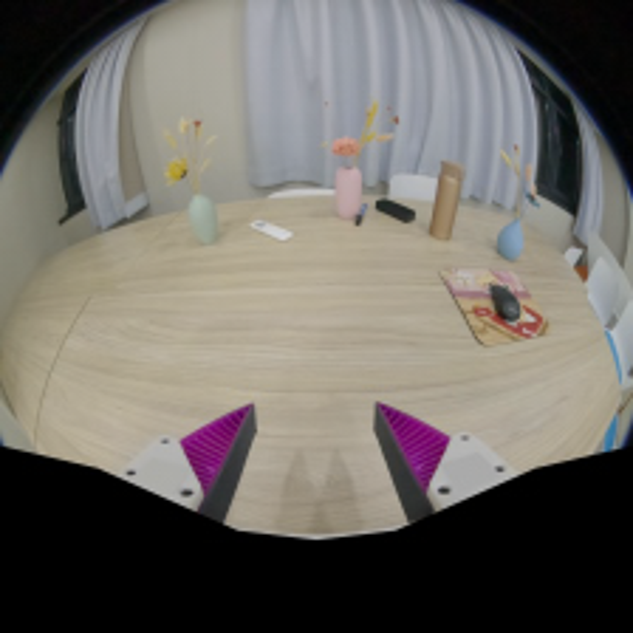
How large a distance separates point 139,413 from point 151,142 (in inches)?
54.04

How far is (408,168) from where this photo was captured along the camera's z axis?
1046 mm

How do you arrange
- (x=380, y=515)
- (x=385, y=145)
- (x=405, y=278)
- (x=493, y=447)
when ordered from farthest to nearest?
1. (x=385, y=145)
2. (x=405, y=278)
3. (x=493, y=447)
4. (x=380, y=515)

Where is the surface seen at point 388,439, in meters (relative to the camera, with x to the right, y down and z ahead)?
(0.038, 0.065, 0.114)

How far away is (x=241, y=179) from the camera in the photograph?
1.102 metres

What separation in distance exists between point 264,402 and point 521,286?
2.023ft

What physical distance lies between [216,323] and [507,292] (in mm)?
563

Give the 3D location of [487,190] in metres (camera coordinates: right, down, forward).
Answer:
(0.962, -0.704, 1.002)

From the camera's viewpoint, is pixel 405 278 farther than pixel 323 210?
No

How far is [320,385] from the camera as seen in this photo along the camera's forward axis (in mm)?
311

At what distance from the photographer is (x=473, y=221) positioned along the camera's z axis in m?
0.699

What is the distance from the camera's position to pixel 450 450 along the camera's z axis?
8.3 centimetres

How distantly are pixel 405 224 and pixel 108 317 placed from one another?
0.796 metres

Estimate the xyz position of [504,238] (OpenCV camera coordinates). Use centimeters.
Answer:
(50.9, -20.8, 49.9)

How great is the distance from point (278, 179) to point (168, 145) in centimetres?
66.9

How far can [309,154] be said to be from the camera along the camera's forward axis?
1003mm

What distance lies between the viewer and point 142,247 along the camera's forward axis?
0.615 meters

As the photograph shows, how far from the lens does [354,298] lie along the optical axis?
42.5cm

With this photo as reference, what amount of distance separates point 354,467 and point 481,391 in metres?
0.212

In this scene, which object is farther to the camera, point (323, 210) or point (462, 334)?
point (323, 210)

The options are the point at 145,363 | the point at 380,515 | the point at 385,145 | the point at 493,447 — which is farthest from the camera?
the point at 385,145

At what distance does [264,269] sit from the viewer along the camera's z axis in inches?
19.23
